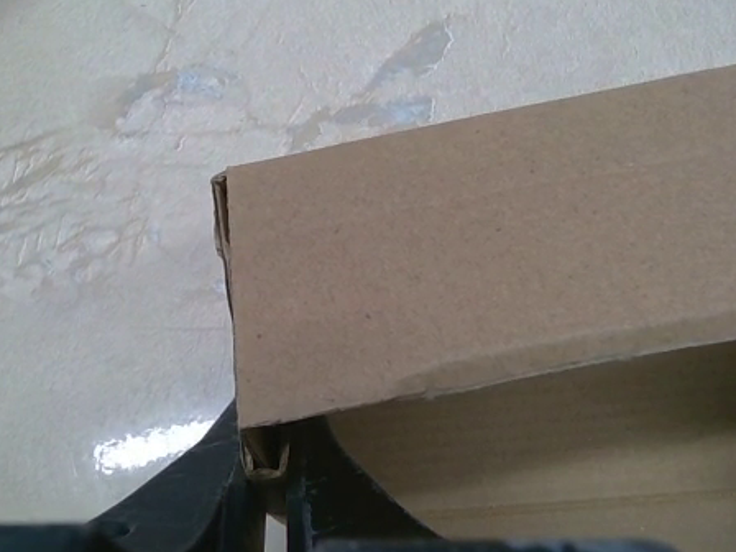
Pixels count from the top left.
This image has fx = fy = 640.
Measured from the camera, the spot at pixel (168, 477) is 0.090 m away.
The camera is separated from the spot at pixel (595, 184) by 0.096 m.
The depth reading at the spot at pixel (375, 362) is 0.087 m.
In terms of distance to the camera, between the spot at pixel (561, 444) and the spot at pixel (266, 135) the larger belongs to the spot at pixel (266, 135).
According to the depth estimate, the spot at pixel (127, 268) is 0.208 m from the camera.
